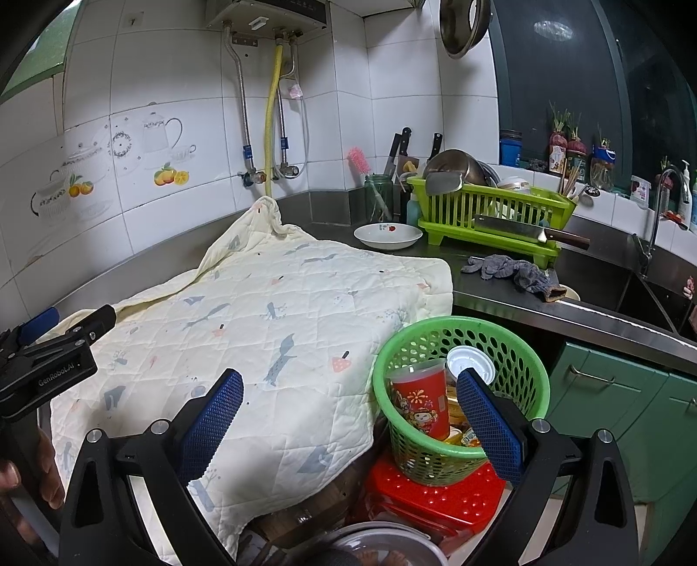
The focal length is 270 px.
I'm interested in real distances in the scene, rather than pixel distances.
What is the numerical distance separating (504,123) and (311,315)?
940 millimetres

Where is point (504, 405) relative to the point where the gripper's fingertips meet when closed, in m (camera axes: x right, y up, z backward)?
(0.053, -0.001, 0.053)

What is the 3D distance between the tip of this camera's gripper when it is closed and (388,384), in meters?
0.253

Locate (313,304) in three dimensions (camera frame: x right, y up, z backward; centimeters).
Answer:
(-5.7, -1.3, -45.4)

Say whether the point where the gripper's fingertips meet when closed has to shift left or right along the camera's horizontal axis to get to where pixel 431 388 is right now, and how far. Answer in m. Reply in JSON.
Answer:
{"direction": "right", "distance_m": 0.108}

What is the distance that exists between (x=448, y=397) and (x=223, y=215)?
0.705m

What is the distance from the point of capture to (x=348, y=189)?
867mm

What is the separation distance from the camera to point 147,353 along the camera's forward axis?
0.349m

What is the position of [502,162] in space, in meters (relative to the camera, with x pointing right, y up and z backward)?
(0.532, 0.458, -0.722)

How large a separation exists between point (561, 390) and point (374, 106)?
1.085m

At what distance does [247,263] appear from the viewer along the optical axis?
0.641m

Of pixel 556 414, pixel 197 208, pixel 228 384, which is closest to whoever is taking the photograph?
pixel 228 384

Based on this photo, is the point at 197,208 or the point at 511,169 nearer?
the point at 197,208

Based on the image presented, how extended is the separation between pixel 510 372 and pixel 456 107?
84.1 centimetres

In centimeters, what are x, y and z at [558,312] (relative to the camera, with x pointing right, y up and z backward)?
(39.6, -3.1, -38.9)

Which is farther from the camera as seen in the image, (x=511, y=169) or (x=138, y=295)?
(x=511, y=169)

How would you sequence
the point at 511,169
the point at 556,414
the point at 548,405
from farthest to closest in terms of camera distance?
1. the point at 511,169
2. the point at 556,414
3. the point at 548,405

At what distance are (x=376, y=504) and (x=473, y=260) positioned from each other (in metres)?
0.596

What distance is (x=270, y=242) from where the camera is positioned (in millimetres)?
750

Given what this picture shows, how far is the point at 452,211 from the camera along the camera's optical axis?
2.003 feet

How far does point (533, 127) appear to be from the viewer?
2.086 feet

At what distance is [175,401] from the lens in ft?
0.889

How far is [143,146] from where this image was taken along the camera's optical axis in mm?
414

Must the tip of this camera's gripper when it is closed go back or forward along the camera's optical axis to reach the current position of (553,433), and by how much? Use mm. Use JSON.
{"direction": "back", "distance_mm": 73}

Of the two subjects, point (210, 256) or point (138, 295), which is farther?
point (210, 256)

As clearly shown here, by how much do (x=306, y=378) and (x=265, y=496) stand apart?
15.3 cm

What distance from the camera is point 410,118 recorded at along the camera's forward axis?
2.634ft
